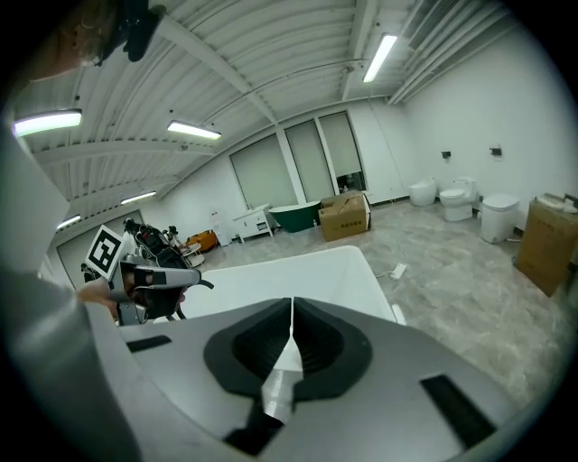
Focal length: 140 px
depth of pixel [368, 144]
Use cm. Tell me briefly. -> The distance between the lens and pixel [368, 144] is 280.4 centimeters.
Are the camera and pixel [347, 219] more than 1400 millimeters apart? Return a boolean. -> True
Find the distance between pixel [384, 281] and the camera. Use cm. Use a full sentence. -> From where the picture was taken, pixel [384, 281] is about 113.1 centimeters away.
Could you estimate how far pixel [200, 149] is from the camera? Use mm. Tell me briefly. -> The depth of pixel [200, 149] is 2766 millimeters.
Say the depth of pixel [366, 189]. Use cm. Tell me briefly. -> In camera coordinates, pixel [366, 189] has a depth of 326.5 centimeters.
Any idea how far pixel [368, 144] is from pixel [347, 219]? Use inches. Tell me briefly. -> Between pixel [368, 144] and pixel [347, 219], the distance is 91.3 inches.
